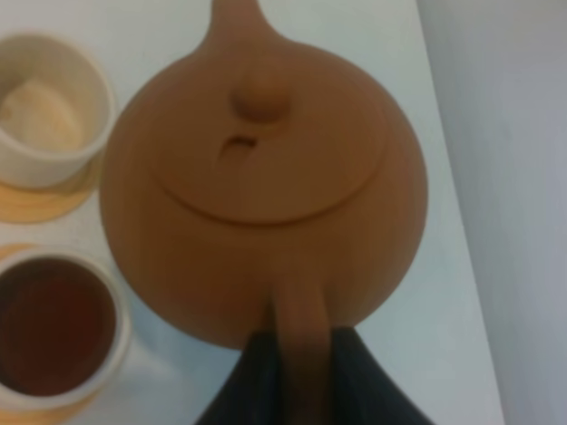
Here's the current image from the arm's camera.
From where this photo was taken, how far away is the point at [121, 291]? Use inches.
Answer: 8in.
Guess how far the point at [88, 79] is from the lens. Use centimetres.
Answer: 23cm.
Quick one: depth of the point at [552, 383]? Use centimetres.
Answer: 45cm.
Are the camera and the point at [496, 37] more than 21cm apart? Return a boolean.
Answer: True
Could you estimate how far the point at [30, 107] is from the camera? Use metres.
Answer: 0.24m.
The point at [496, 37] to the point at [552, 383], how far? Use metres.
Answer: 0.29m.
